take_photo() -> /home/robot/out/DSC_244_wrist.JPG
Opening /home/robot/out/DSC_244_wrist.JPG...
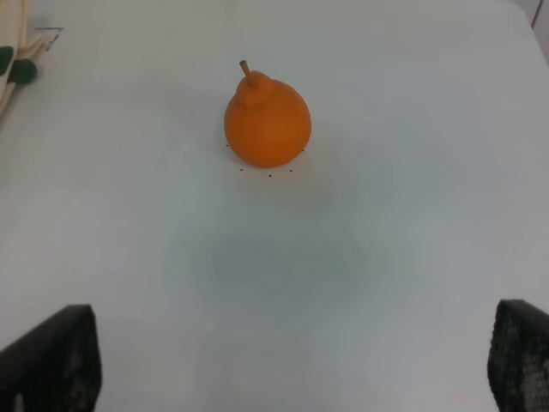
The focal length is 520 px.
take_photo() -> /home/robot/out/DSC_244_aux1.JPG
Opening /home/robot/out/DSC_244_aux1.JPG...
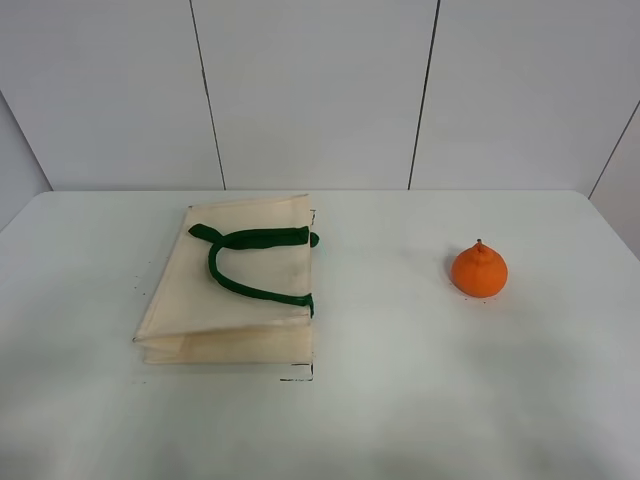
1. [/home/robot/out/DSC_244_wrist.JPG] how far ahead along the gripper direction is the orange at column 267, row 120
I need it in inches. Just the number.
11.6
